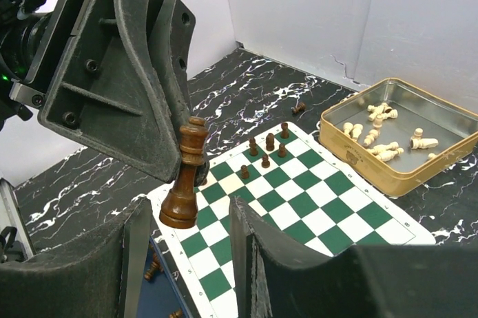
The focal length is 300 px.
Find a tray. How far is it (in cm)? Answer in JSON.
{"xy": [450, 124], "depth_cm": 51.0}
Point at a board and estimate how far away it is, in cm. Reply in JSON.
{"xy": [308, 194], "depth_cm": 49.8}
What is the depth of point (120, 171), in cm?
63.5
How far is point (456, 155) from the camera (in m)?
0.462
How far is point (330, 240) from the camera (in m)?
0.439
